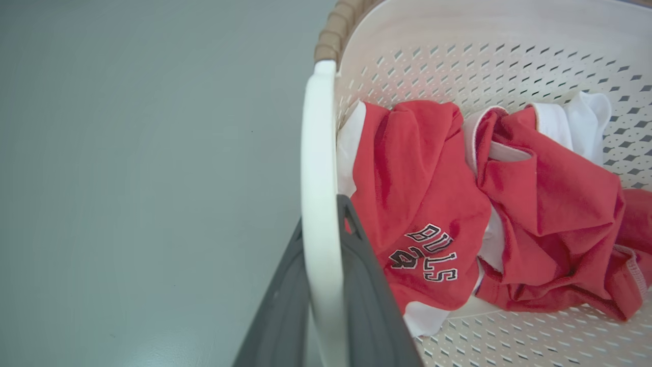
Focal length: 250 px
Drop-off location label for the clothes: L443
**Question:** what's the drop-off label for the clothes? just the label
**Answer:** L443

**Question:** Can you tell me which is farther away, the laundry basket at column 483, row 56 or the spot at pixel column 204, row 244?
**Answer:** Farther: the spot at pixel column 204, row 244

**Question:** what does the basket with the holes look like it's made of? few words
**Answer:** White plastic

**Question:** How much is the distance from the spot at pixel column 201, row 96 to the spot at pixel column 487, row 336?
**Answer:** My estimate is 12.8 inches.

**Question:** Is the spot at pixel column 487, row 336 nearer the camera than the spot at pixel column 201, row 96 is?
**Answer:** yes

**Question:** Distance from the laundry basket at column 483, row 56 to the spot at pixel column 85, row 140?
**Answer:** They're about 13.6 inches apart.

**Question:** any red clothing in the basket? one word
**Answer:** Yes

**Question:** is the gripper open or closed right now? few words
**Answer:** Mostly closed, around the rim

